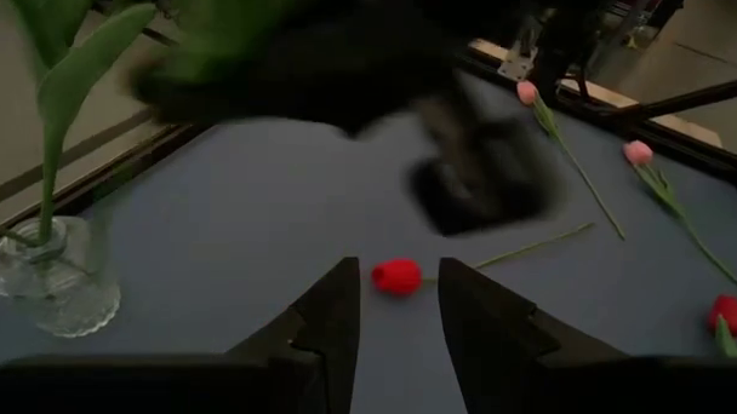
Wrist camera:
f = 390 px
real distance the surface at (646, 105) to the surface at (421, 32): 72 centimeters
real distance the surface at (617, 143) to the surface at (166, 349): 73 centimeters
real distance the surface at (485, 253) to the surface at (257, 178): 28 centimeters
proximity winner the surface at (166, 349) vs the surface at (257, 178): the surface at (166, 349)
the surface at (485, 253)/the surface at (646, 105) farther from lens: the surface at (646, 105)
